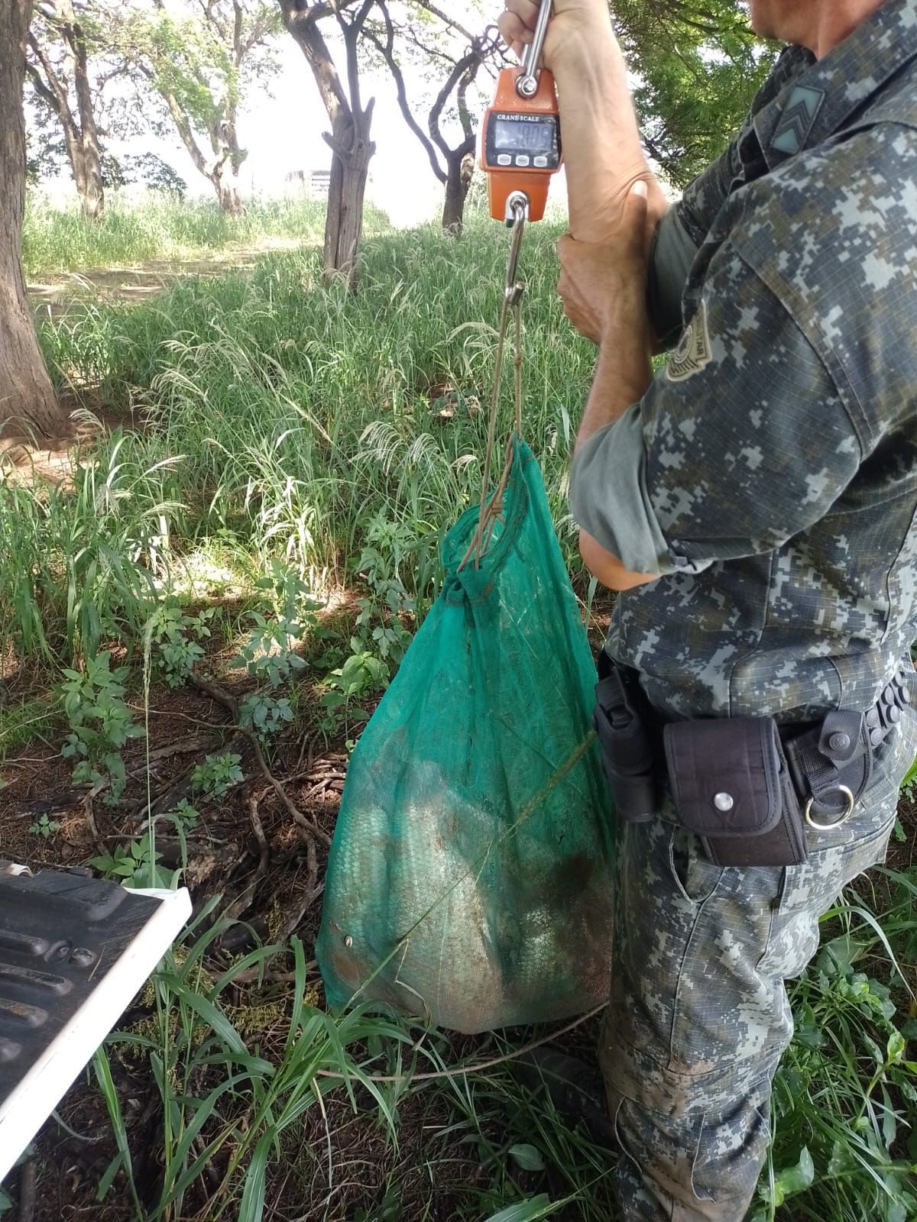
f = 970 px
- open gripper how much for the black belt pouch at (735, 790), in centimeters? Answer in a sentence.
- Measured across, the black belt pouch at (735, 790) comes to 11 cm.
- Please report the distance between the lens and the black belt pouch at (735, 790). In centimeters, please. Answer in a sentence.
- The range from the camera to the black belt pouch at (735, 790) is 87 cm.
